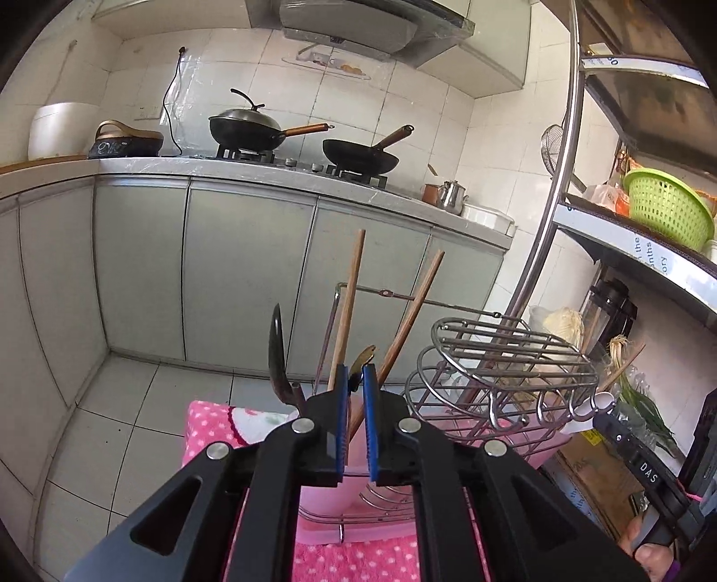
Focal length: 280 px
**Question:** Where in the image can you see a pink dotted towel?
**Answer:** (215, 425)

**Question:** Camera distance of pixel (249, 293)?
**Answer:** It's about 835 millimetres away.

